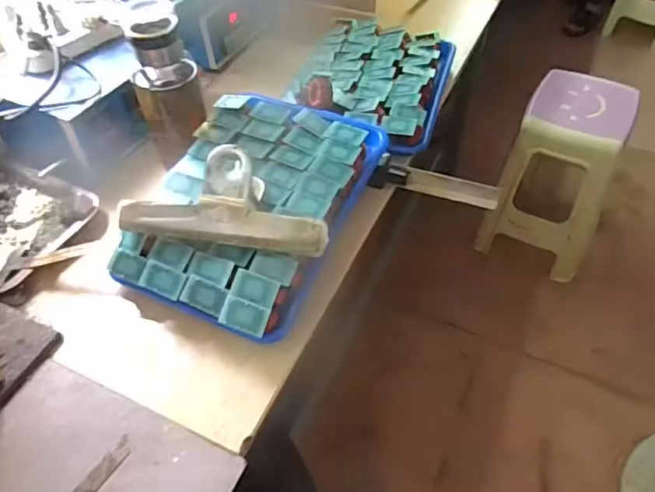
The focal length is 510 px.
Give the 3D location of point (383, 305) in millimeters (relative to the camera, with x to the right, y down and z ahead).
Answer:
(151, 159, 1360)

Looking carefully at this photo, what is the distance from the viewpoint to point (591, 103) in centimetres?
128.3

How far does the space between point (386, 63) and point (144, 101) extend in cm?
39.1

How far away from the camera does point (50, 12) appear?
2.476 ft

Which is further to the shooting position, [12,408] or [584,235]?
[584,235]

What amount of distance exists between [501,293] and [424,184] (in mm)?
800

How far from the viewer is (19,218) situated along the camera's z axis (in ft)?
2.300

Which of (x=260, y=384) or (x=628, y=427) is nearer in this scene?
(x=260, y=384)

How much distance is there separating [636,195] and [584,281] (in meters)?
0.643

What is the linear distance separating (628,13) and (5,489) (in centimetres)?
290.2

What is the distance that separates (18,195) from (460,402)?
1.026m

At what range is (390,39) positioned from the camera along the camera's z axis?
0.881 m

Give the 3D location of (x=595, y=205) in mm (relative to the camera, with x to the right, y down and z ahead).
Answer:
(690, -105, 1308)

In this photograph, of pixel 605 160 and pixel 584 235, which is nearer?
pixel 605 160

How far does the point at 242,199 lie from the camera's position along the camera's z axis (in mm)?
555

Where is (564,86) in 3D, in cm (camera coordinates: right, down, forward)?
(63.1, -42.6, 135.4)

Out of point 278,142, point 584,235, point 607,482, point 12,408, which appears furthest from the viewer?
point 584,235

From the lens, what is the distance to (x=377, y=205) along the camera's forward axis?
702 mm

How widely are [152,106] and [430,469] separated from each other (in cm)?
97.0

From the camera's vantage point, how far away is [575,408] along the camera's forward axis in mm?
1222

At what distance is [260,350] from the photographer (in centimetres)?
55.7

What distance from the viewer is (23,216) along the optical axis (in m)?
0.706

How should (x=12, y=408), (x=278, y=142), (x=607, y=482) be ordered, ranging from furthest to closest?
(x=607, y=482) > (x=278, y=142) > (x=12, y=408)
